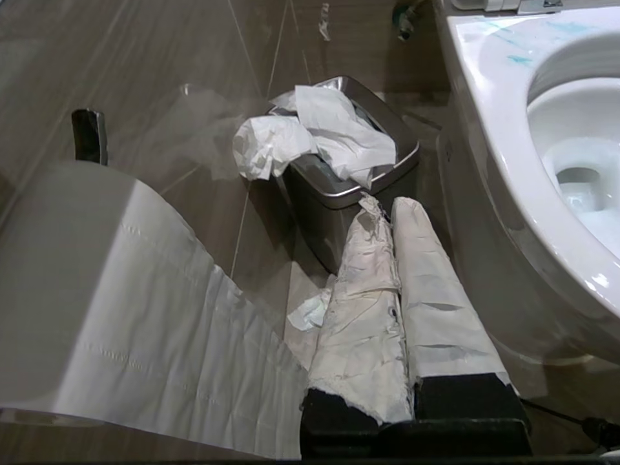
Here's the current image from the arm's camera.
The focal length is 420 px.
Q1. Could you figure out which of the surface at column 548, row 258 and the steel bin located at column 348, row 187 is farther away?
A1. the steel bin located at column 348, row 187

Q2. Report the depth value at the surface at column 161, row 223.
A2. ~211 mm

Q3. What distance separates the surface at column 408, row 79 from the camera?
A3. ~1075 mm

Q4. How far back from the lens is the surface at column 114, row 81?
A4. ~327 mm

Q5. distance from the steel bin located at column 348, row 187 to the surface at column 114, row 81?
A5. ~316 mm

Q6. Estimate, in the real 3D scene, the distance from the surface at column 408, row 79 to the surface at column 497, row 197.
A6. ~742 mm

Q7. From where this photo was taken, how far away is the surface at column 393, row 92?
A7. ~1113 mm

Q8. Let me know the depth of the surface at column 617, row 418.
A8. ~616 mm

